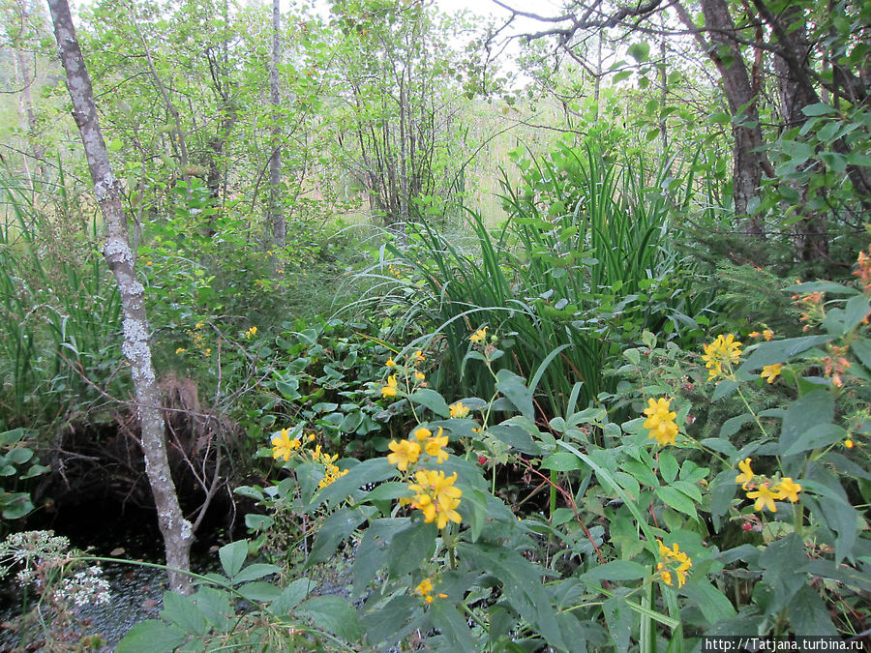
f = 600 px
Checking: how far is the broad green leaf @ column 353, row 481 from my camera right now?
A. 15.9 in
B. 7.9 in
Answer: A
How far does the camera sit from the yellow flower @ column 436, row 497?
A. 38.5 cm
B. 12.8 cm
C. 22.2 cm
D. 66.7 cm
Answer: A
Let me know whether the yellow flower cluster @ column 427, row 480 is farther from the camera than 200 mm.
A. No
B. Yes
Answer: B
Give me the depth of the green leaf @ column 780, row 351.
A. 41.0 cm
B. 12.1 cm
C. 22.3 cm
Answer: A
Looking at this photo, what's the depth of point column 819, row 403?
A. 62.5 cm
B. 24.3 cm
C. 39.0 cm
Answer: C
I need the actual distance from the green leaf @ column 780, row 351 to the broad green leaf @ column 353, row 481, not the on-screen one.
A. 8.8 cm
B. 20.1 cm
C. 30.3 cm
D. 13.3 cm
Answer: C
